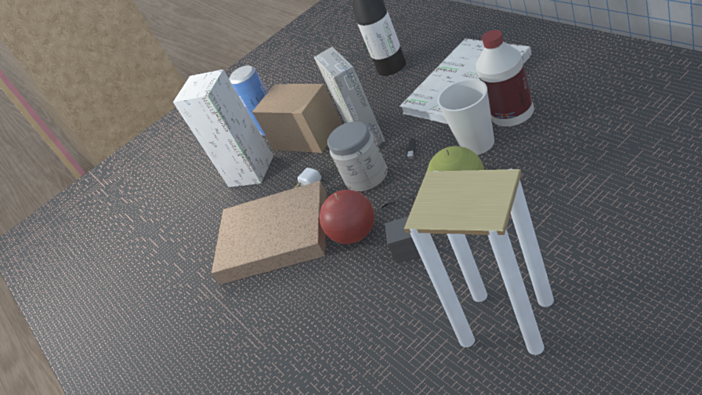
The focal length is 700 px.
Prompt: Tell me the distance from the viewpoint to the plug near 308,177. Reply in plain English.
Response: Close to 116.9cm.

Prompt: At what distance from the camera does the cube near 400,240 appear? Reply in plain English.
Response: The cube near 400,240 sits about 95.8cm away.

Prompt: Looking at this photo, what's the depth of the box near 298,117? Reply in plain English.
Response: Its depth is about 120.1cm.

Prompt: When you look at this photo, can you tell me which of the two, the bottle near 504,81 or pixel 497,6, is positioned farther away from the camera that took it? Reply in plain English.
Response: That would be pixel 497,6.

